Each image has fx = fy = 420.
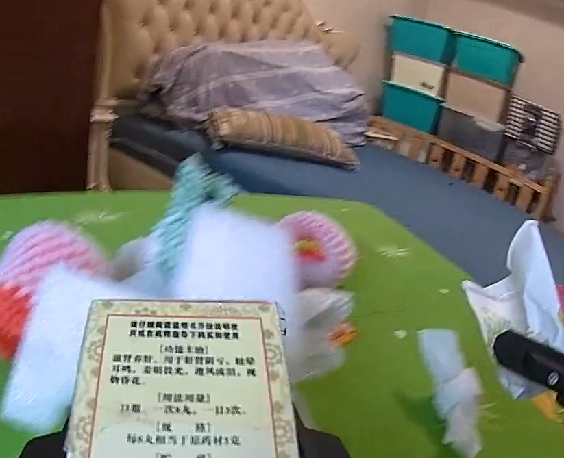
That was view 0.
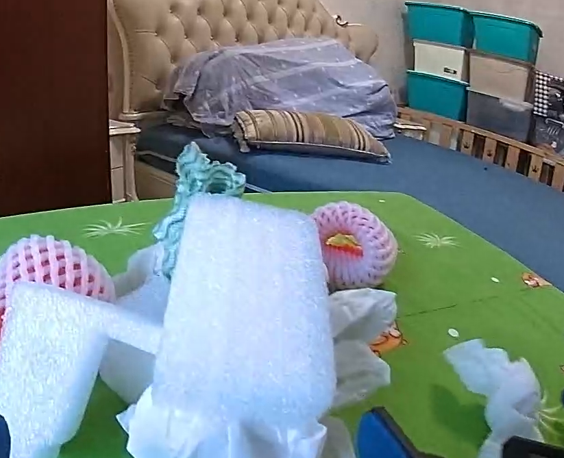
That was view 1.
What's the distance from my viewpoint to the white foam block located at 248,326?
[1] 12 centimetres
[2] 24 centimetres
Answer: 1
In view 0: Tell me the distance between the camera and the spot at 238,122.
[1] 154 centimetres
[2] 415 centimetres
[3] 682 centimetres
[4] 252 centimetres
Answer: 1
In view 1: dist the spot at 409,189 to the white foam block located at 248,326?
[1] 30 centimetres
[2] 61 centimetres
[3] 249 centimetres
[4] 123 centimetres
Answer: 4
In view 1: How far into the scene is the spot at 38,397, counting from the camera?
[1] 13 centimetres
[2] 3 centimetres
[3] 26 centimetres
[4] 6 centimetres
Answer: 1
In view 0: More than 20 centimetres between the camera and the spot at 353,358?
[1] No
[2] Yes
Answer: 2
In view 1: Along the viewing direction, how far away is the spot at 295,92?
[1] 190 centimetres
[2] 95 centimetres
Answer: 1
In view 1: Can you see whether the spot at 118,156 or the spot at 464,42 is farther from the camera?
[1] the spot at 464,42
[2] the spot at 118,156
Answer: 1
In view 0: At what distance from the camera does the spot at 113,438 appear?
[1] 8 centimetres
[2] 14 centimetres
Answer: 1
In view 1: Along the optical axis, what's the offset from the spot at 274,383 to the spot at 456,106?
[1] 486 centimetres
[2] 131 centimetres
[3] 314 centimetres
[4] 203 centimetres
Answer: 3
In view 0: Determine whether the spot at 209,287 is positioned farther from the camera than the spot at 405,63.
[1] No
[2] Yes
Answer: 1
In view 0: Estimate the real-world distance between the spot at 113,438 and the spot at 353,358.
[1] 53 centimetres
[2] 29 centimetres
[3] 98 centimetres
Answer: 2
